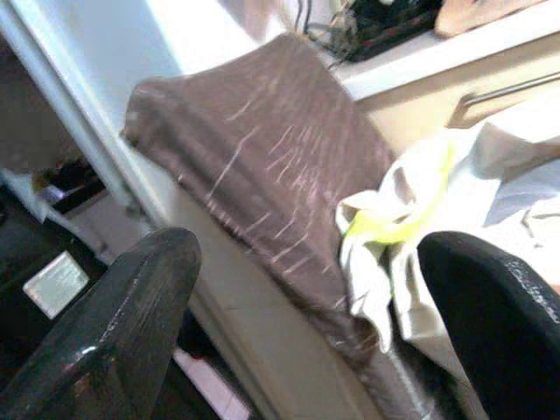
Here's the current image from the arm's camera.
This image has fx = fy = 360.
Question: The spot at (166, 289): more than 14cm from the lens or not?
Answer: No

Question: Please give distance of the spot at (166, 289) from the spot at (278, 20).
Answer: Around 59.5cm

Question: Find the distance between the spot at (533, 44) and the camera.
Answer: Around 44.3cm

